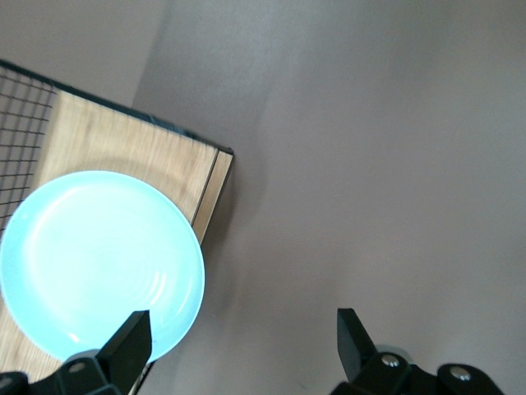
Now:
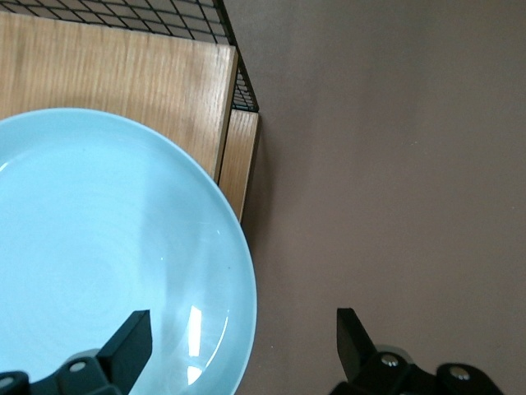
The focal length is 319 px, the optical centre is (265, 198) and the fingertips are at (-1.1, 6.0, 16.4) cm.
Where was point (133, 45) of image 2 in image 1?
[158, 136]
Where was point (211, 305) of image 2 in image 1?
[178, 288]
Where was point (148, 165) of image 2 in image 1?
[156, 209]
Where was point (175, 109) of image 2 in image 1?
[176, 177]
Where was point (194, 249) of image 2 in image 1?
[174, 259]
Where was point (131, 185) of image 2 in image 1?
[145, 217]
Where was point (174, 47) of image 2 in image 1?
[182, 142]
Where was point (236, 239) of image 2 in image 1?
[198, 257]
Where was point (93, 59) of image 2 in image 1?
[132, 138]
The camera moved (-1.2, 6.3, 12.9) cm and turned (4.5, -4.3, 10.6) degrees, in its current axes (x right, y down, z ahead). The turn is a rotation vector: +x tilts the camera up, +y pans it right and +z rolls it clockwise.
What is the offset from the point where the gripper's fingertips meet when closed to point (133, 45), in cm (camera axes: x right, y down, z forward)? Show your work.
Same point in image 1: (158, 136)
Lens distortion: small
Corrected for the turn = (158, 136) rotated by (-4.5, 4.3, -10.6) degrees = (178, 180)
Parallax in y = 180 − 45 = 135 px
Pixels from centre = 180 − 198 = -18 px
Depth = (focal length × move down − pixels from centre × move ahead) ÷ parallax = (319 × 6.3 − (-18) × 12.9) ÷ 135 = (2009.7 − (-232.2)) ÷ 135 = 2241.9 ÷ 135 = 16.6 cm
Right of the camera = (x − centre x) × depth ÷ focal length = (133 − 265) × 16.6 ÷ 319 = -6.9 cm
Down from the camera = (y − centre y) × depth ÷ focal length = (45 − 198) × 16.6 ÷ 319 = -8.0 cm
From the fingertips = (right, down, depth) − fingertips = (-6.9, -8.0, 16.6) − (-1.1, 6.0, 16.4) = (-5.8, -14.0, 0.2) cm
Between the fingers? no
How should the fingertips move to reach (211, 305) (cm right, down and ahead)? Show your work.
Same point in image 1: (178, 288)
Lens distortion: small
Corrected for the turn = (178, 288) rotated by (-4.5, 4.3, -10.6) degrees = (222, 327)
Parallax in y = 327 − 305 = 22 px
Pixels from centre = 327 − 198 = 129 px
Depth = (focal length × move down − pixels from centre × move ahead) ÷ parallax = (319 × 6.3 − 129 × 12.9) ÷ 22 = (2009.7 − 1664.1) ÷ 22 = 345.6 ÷ 22 = 15.7 cm
Right of the camera = (x − centre x) × depth ÷ focal length = (211 − 265) × 15.7 ÷ 319 = -2.7 cm
Down from the camera = (y − centre y) × depth ÷ focal length = (305 − 198) × 15.7 ÷ 319 = 5.3 cm
From the fingertips = (right, down, depth) − fingertips = (-2.7, 5.3, 15.7) − (-1.1, 6.0, 16.4) = (-1.6, -0.7, -0.7) cm
Between the fingers? yes
